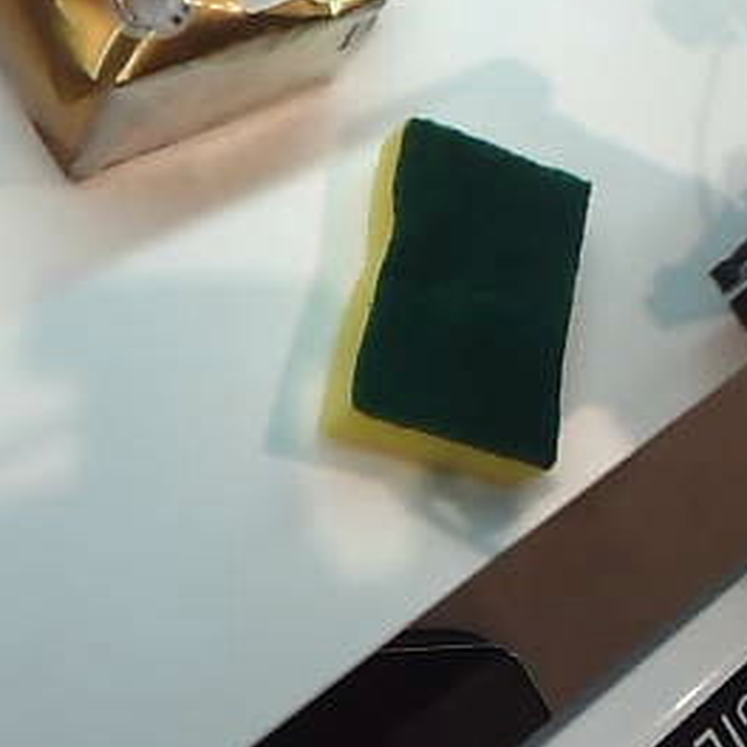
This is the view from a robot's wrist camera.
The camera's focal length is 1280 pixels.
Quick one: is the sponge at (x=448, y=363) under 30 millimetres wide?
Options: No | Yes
No
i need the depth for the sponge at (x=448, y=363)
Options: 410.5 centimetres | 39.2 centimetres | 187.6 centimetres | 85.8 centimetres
39.2 centimetres
